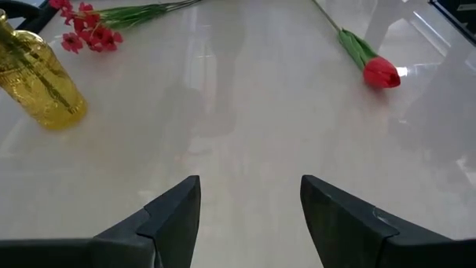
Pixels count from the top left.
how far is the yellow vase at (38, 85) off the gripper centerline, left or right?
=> 22.0 centimetres to the left.
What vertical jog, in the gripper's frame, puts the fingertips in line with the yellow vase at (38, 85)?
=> 2.1 centimetres up.
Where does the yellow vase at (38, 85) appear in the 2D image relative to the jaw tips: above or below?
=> Above.
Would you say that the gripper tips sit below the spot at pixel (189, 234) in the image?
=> No.
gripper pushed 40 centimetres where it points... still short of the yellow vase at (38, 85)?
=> No.
